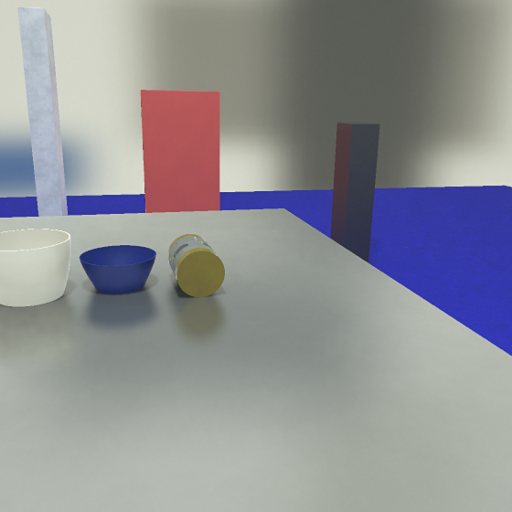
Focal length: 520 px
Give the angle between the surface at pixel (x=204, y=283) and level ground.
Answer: Approx. 90°.
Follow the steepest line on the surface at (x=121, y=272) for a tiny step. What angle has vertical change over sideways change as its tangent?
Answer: Approx. 71°.
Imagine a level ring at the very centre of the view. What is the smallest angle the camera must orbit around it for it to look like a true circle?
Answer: Approx. 74°.
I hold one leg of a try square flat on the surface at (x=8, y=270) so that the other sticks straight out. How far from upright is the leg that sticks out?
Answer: Approx. 83°.
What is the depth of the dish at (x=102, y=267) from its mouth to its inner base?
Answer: Approx. 4.0 cm.
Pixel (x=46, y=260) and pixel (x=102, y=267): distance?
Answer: Approx. 7.0 cm.
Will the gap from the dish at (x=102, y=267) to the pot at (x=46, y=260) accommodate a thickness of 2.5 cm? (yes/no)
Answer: No.
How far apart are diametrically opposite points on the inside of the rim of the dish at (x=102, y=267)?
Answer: Approx. 10.1 cm.
